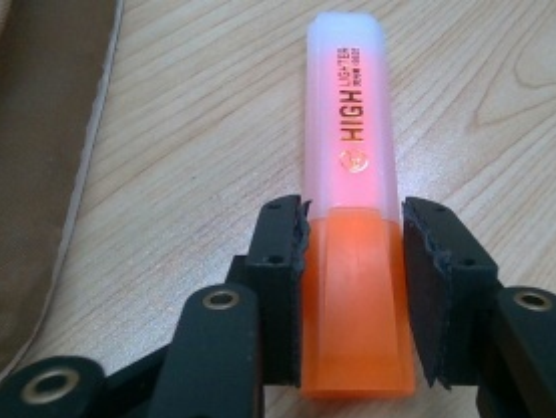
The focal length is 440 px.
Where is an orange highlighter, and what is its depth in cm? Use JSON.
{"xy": [356, 330], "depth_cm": 8.6}
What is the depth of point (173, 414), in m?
0.052
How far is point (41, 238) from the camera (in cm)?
10.6
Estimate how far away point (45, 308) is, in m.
0.103
